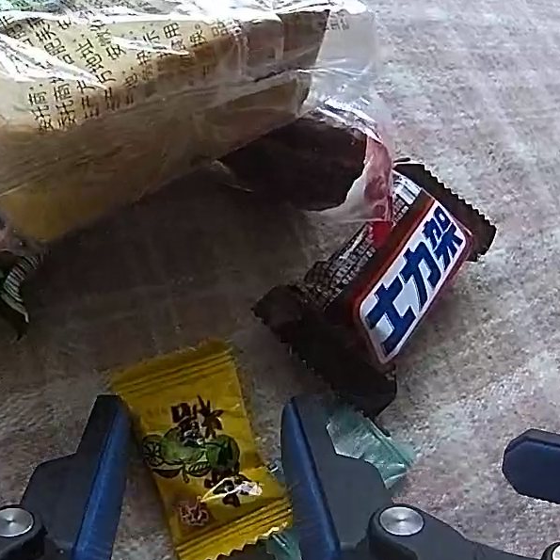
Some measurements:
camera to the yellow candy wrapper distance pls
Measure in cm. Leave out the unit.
11.5
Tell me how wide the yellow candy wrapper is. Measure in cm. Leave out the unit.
2.3
